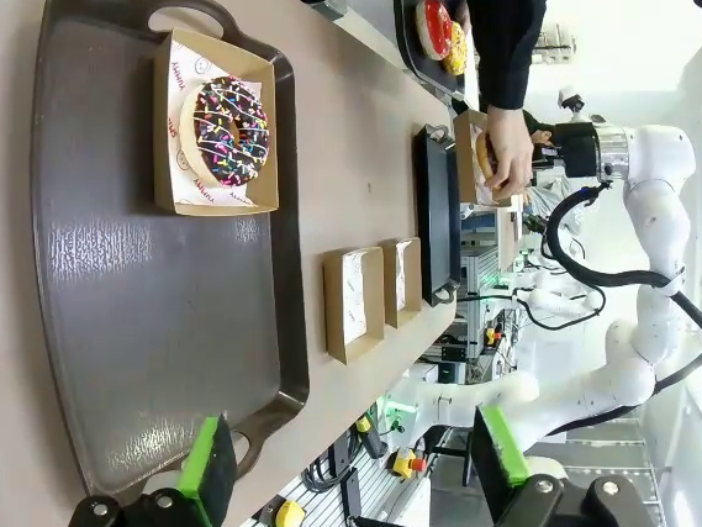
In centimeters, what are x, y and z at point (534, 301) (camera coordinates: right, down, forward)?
(111.0, 22.7, 253.8)

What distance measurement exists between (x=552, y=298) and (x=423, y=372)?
0.891 metres

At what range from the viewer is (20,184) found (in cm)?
22.4

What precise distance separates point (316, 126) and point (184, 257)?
27.1cm

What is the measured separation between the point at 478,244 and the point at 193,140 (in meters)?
2.499

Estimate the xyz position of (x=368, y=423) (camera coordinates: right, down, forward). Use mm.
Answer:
(38, 361, 961)

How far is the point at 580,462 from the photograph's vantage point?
158.37 inches

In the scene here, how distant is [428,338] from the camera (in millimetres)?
992

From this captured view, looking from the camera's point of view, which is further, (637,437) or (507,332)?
(637,437)

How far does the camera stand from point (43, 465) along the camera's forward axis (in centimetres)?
22.7

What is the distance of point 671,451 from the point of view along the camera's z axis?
3167 millimetres

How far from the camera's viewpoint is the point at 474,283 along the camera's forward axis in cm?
242.9

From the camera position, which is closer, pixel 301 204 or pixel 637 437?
pixel 301 204

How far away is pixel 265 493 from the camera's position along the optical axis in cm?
44.5

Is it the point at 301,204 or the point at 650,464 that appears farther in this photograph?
the point at 650,464

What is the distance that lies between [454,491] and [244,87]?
416.8 cm

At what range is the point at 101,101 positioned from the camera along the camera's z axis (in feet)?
0.892

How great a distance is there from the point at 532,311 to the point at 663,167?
2.175 m

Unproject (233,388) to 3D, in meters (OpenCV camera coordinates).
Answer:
(-0.113, 0.119, 0.407)

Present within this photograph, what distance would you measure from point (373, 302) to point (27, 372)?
513 mm

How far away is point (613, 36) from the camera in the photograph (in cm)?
369.2

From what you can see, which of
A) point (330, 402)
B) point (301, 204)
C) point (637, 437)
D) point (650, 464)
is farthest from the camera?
point (637, 437)

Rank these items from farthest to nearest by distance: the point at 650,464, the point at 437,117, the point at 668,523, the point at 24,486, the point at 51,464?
the point at 650,464 → the point at 668,523 → the point at 437,117 → the point at 51,464 → the point at 24,486
